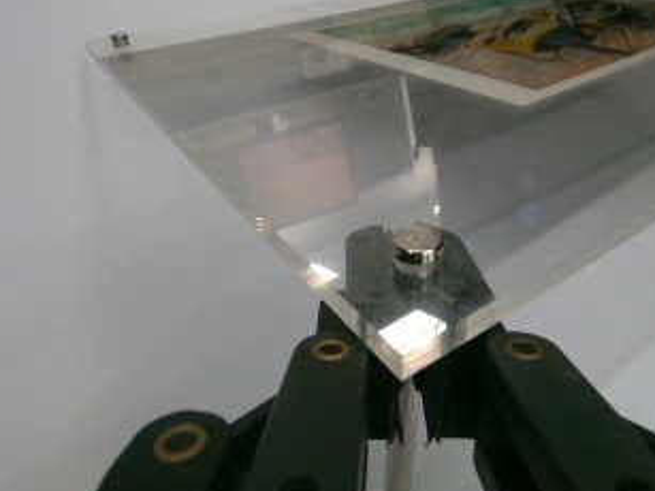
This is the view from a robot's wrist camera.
The point at x=470, y=428 appears at a camera distance of 79 mm.
The Euclidean distance from the point at x=69, y=259 to the point at x=60, y=178 measures 42 mm.
The point at x=154, y=410 lies at roughly 126 mm from the camera.
The camera sees the point at x=530, y=344 at a depth of 72 mm.
The camera is separated from the point at x=118, y=154 by 192 mm.
